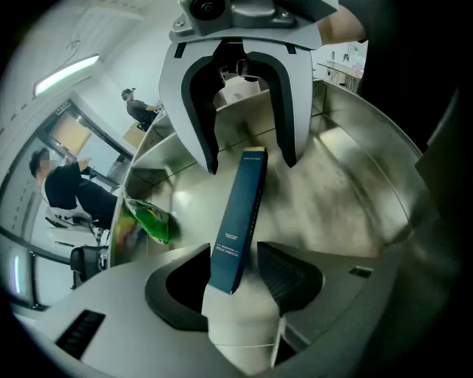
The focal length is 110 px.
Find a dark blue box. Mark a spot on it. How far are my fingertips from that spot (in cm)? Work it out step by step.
Where the fingertips would meet: at (242, 238), depth ≈ 11.0 cm
Dark blue box: at (230, 252), depth ≈ 12.4 cm
Ahead = object depth - fingertip depth = 12.4 - 11.0 = 1.4 cm
Right of the fingertips ≈ -1.3 cm
Down from the fingertips ≈ 2.7 cm
Straight-line distance = sqrt(ahead^2 + right^2 + down^2) = sqrt(1.4^2 + (-1.3)^2 + 2.7^2) = 3.3 cm
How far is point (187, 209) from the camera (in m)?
0.198
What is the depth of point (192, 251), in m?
0.089
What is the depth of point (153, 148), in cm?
18.7
